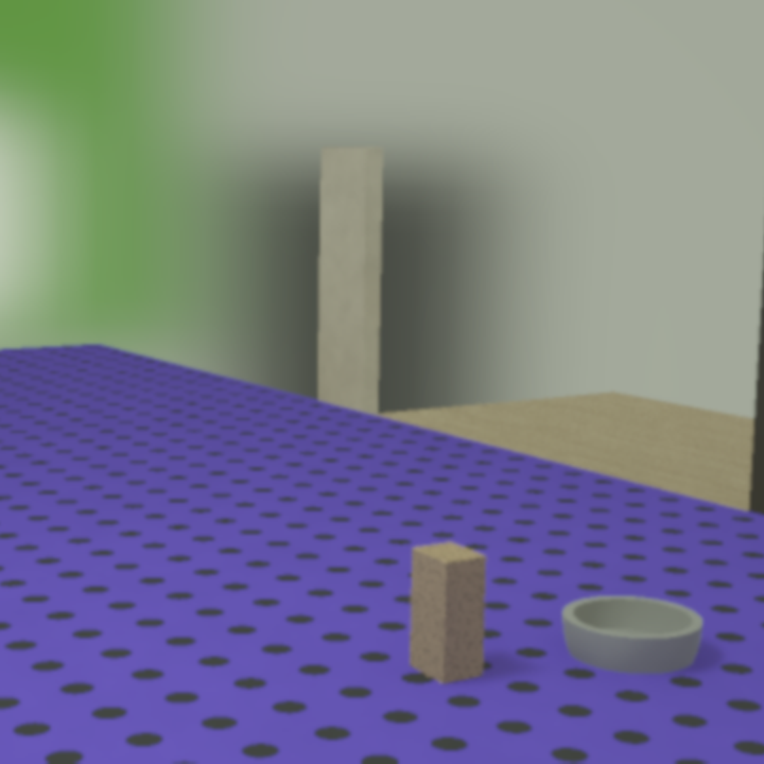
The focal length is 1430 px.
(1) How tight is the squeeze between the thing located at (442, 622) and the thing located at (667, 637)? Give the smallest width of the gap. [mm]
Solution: ~52 millimetres.
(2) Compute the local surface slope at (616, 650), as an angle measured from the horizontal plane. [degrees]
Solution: ~82 degrees.
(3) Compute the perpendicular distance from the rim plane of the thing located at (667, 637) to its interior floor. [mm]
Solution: ~16 millimetres.
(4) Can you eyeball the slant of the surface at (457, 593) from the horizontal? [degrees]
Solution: ~90 degrees.
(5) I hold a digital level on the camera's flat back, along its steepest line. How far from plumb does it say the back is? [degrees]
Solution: ~8 degrees.
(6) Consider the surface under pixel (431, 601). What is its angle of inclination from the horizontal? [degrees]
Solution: ~90 degrees.
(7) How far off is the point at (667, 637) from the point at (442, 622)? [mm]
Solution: ~110 millimetres.
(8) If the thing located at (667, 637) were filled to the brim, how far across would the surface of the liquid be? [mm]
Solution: ~59 millimetres.
